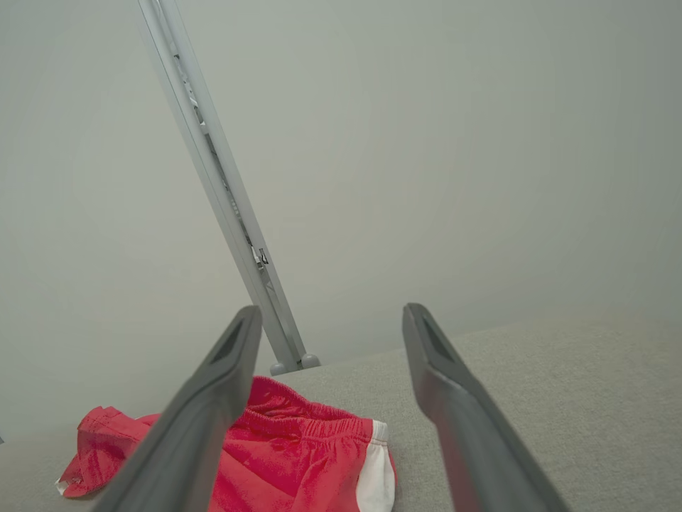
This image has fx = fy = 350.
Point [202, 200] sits 26.0 inches from the camera.
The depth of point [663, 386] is 10.3 inches.
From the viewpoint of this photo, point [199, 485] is 2.5 inches away.
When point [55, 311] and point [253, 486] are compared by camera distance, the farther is point [55, 311].
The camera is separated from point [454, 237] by 25.2 inches.
